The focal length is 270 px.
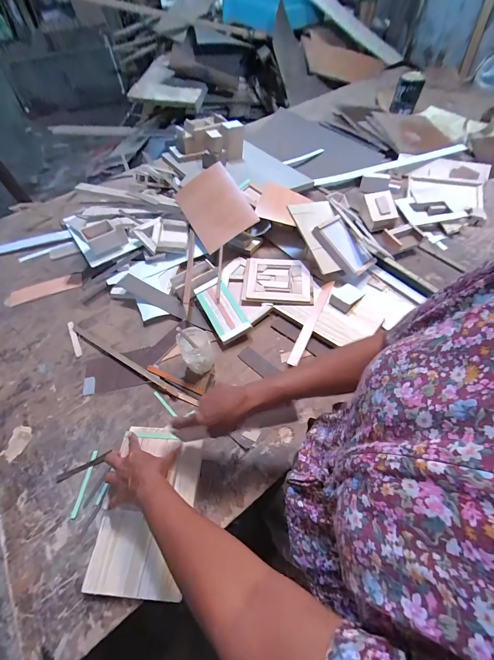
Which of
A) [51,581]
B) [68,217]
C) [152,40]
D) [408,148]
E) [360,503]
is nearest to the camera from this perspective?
[360,503]

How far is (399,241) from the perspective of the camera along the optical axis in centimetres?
74.3

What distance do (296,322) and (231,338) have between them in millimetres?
164

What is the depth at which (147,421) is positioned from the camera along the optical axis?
1.815 feet

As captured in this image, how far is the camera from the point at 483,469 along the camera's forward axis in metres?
0.156

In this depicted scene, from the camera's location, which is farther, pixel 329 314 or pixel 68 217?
pixel 68 217

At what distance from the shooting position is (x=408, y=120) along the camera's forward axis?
45.60 inches

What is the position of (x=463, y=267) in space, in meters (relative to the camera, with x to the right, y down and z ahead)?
(0.581, -0.169, 0.737)

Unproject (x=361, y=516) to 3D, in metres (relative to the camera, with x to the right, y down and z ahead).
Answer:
(0.082, 0.134, 0.197)

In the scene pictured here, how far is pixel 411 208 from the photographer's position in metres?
0.880

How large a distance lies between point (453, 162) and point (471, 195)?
134mm

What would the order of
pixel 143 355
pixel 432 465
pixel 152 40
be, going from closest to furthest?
pixel 432 465, pixel 143 355, pixel 152 40

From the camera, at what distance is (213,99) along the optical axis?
5.767ft

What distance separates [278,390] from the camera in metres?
0.374

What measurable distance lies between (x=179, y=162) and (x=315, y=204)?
51.5cm

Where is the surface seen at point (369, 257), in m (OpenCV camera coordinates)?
(0.318, -0.189, 0.710)

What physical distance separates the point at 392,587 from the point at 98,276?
0.830m

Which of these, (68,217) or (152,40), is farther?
(152,40)

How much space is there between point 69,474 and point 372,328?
2.227 ft

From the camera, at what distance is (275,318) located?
67.3 cm

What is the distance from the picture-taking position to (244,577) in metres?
0.228

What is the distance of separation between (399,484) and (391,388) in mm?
73

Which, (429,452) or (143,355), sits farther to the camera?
(143,355)
